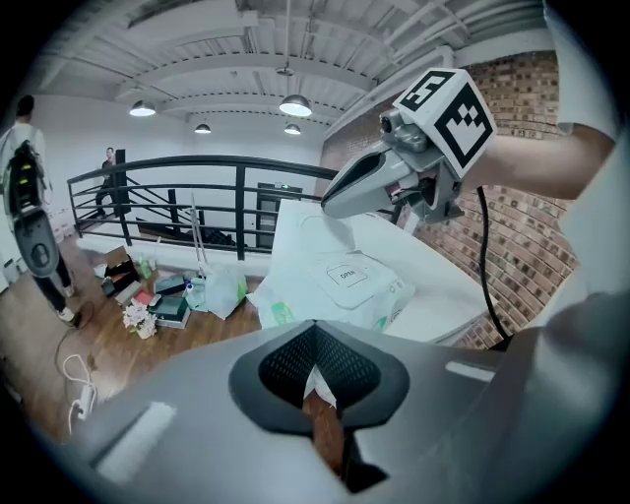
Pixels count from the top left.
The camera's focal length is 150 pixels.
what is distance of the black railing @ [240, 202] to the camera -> 104.9 centimeters
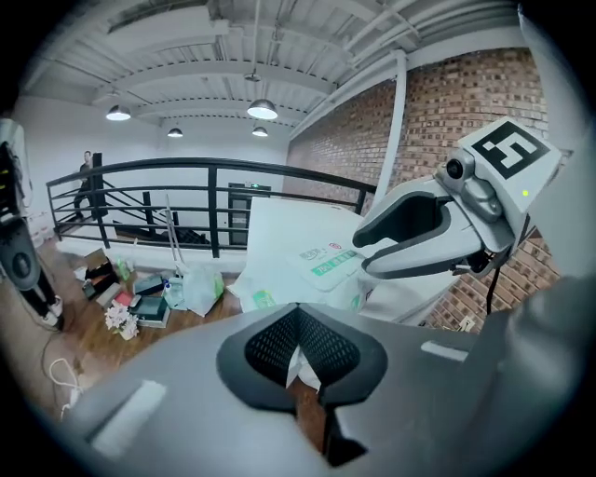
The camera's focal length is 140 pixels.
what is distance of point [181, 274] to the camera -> 89.8 centimeters
